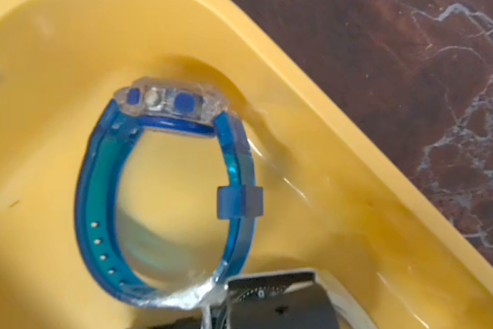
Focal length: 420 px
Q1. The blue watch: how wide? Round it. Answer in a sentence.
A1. Measured across, the blue watch comes to 7 cm.

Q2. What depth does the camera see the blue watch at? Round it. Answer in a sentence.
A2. The image puts the blue watch at a depth of 14 cm.

